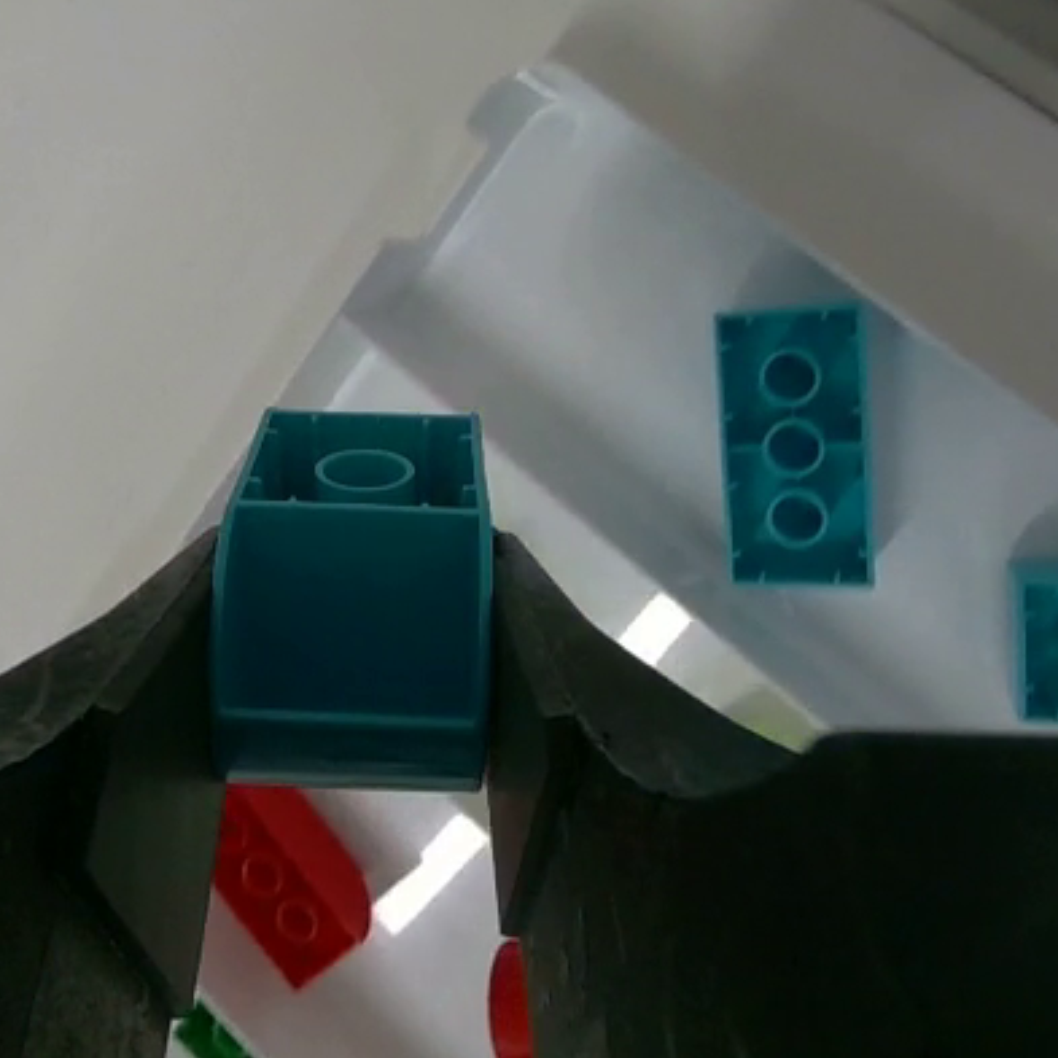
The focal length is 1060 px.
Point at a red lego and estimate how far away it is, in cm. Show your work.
Location: (289, 884)
Edge pixels: (233, 911), (334, 836)
Apparent size = √((334 − 233)² + (911 − 836)²) = 126 px
Actual size ≈ 3.6 cm
Depth = focal length × actual size / apparent size = 1060 × 3.6 / 126 = 30.3 cm
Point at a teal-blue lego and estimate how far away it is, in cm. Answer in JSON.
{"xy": [351, 671], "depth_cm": 12.3}
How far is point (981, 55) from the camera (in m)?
0.24
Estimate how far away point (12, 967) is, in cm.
6.4
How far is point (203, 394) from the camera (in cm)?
32.3
